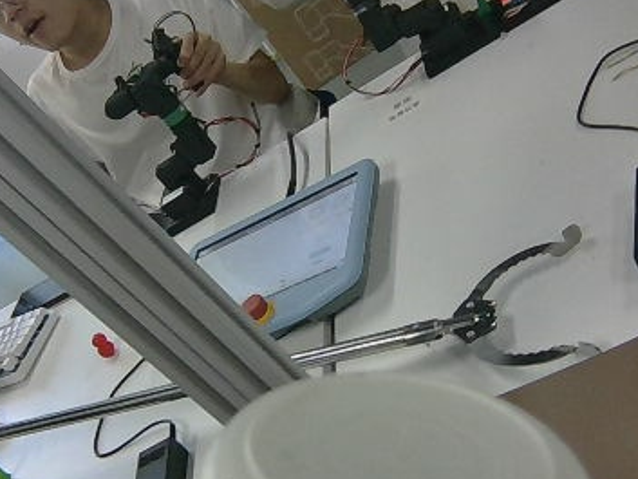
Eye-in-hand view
Input: What is the depth value of the surface at (x=38, y=420)?
A) 0.47 m B) 0.94 m
Output: B) 0.94 m
Input: What is the depth value of the surface at (x=402, y=152)?
A) 1.02 m B) 2.11 m
Output: A) 1.02 m
Input: What is the depth value of the surface at (x=33, y=201)?
A) 0.22 m B) 0.45 m
Output: B) 0.45 m
Input: What is the depth value of the surface at (x=53, y=250)?
A) 0.47 m B) 0.27 m
Output: A) 0.47 m
Input: What is the depth value of the surface at (x=11, y=384)?
A) 0.40 m B) 1.22 m C) 0.70 m
Output: B) 1.22 m
Input: What is the depth value of the surface at (x=403, y=429)?
A) 0.56 m B) 0.27 m C) 0.13 m D) 0.06 m
Output: C) 0.13 m
Input: Find the real distance, not the image one, between the surface at (x=403, y=429) and the surface at (x=53, y=250).
A) 0.39 m B) 0.74 m C) 0.10 m D) 0.20 m
Output: A) 0.39 m
Input: The surface at (x=347, y=416) — depth?
A) 0.20 m B) 0.08 m C) 0.13 m D) 0.06 m
Output: C) 0.13 m
